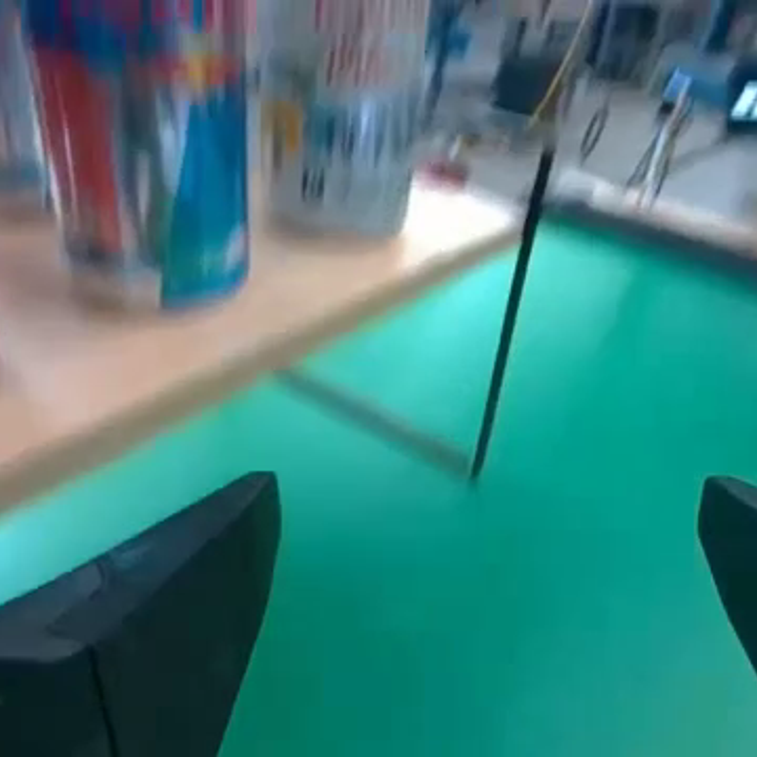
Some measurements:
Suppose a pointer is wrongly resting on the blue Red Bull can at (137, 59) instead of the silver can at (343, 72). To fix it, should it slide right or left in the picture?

Right

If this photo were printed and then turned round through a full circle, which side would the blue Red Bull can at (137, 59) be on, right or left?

Left

